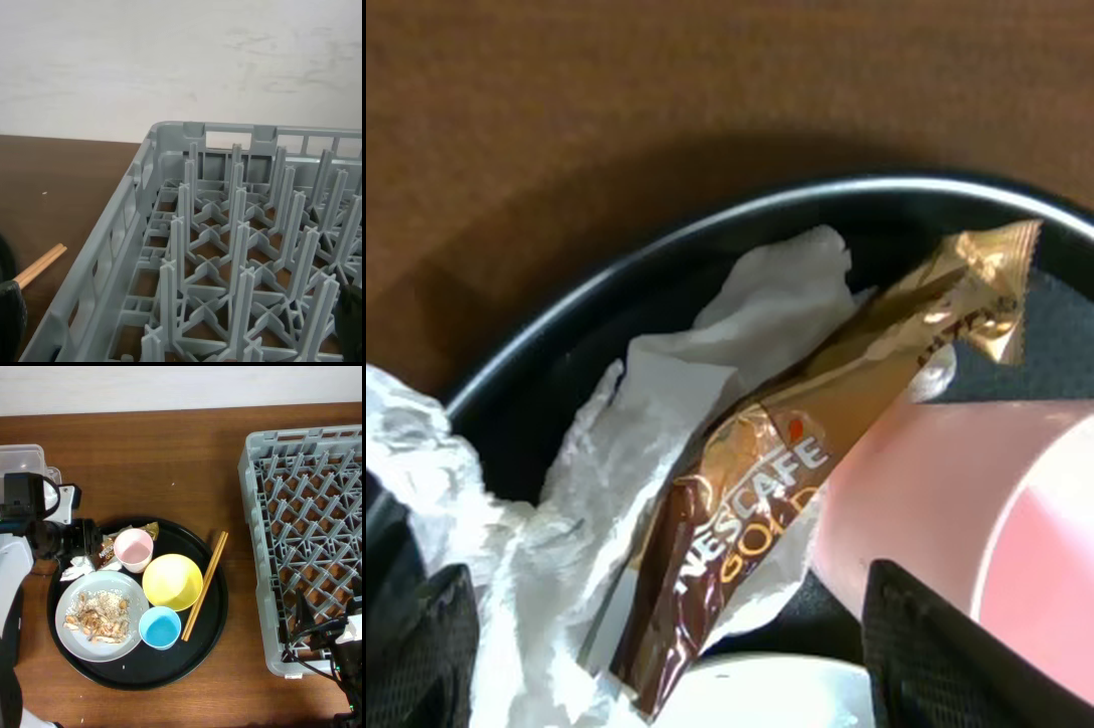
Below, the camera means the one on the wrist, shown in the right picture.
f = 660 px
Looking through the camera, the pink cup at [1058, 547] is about 6.7 inches away.
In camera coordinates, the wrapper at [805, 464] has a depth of 6.0 inches.
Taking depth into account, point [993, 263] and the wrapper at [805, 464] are 3.3 inches apart.
